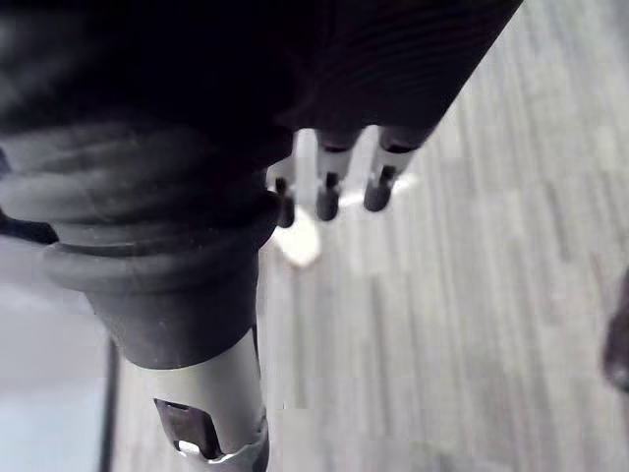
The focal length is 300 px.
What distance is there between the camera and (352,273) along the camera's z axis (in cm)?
70.2

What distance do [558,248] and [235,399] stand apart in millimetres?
622

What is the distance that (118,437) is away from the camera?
3.700ft

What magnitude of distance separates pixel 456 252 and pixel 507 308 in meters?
0.13

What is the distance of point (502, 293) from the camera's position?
21.39 inches

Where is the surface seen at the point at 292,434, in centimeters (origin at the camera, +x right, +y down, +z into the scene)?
(-3.4, 46.0, 73.0)

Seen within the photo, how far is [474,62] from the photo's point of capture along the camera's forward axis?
0.07m

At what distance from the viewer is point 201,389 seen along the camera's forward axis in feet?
0.26

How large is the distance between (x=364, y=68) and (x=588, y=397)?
0.65 m

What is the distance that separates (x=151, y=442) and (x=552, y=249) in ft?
4.16

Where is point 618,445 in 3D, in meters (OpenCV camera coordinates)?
(0.474, 0.302, 0.431)

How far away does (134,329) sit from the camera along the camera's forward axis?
0.225 feet

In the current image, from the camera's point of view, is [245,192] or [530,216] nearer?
[245,192]

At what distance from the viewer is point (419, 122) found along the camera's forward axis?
8.3 centimetres

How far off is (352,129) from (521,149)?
0.64m

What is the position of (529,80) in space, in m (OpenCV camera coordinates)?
(0.429, -0.320, 0.569)

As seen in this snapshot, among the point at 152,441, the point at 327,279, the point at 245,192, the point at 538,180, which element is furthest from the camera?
the point at 152,441

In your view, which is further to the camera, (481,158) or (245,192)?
(481,158)

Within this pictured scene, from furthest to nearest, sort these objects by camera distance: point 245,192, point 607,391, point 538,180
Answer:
point 538,180, point 607,391, point 245,192

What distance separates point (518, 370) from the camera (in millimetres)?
514

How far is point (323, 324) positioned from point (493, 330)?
1.152 ft

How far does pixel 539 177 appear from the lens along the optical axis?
53.9 centimetres

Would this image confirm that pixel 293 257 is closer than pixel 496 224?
No
